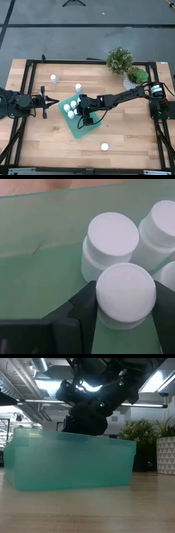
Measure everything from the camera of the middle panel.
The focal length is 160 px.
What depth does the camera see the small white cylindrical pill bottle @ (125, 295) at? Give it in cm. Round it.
Its depth is about 9 centimeters.

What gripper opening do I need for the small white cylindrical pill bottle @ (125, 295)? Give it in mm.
Maybe 35 millimeters.

